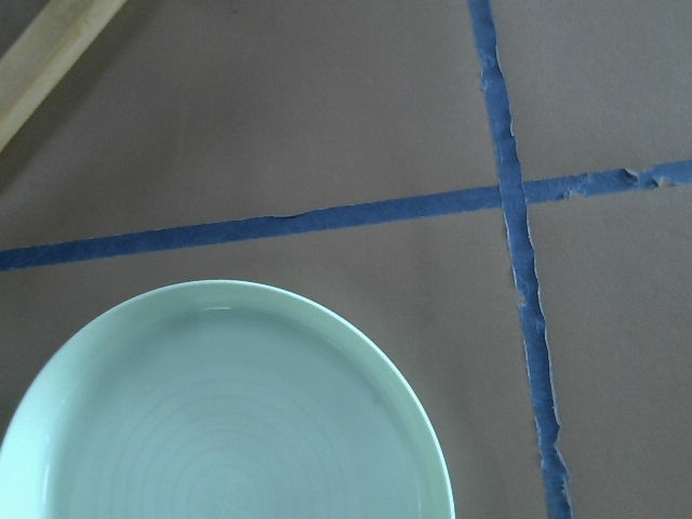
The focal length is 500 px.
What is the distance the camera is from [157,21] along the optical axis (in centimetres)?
24.3

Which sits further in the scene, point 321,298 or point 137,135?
point 137,135

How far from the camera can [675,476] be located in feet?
0.625

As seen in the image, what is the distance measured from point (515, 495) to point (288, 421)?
94 mm

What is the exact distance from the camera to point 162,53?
240mm

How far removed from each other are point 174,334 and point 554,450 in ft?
0.530

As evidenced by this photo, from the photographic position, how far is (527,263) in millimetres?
207

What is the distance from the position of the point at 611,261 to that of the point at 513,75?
89 millimetres

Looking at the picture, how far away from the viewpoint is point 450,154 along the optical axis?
21.7 centimetres

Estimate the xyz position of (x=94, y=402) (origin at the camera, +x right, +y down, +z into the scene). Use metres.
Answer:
(-0.109, 0.061, 0.217)

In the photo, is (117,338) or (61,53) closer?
(117,338)

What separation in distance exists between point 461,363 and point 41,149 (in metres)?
0.219

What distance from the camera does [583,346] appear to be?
0.658 feet

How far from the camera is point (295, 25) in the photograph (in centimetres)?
23.3

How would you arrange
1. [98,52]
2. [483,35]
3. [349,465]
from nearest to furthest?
[349,465], [483,35], [98,52]

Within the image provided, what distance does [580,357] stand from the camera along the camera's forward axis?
200mm

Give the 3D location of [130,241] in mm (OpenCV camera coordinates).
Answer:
(-99, -10, 230)

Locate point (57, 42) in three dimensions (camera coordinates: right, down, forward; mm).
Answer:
(-136, -103, 235)

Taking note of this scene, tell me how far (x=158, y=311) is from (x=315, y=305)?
67mm

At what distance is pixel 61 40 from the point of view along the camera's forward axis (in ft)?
0.773

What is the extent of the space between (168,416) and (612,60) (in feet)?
0.795

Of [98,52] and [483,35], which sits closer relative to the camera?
[483,35]

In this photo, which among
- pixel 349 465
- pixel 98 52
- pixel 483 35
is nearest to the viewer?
pixel 349 465
